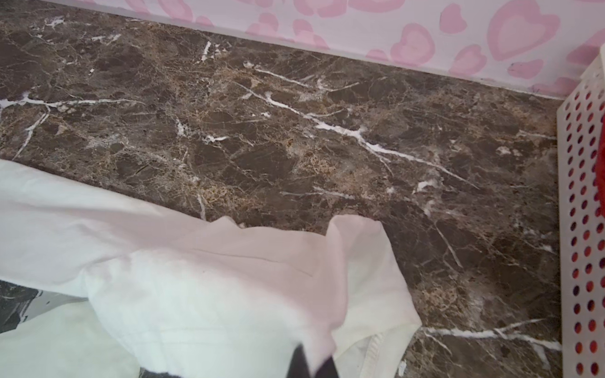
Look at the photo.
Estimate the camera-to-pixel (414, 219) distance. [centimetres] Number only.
32.0

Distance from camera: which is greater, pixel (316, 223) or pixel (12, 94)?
pixel (12, 94)

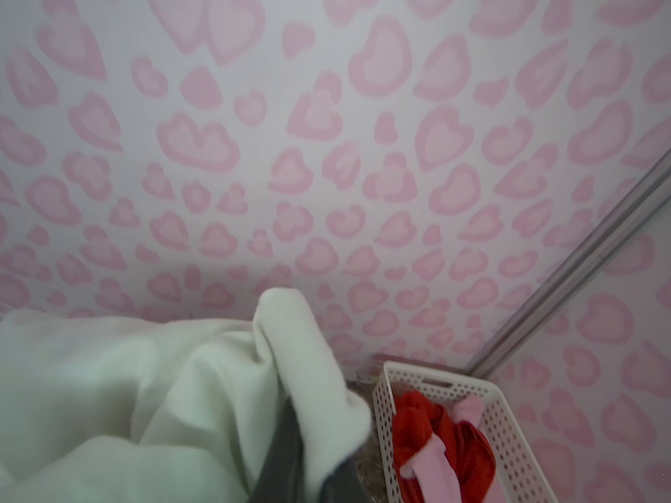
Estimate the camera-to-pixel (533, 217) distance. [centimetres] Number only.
46.2

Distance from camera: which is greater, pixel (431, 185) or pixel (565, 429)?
pixel (565, 429)

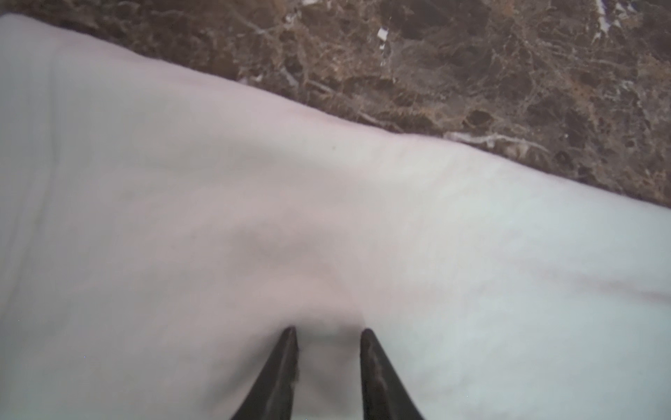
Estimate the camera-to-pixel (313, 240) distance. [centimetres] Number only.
10.4

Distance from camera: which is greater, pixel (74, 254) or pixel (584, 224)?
pixel (584, 224)

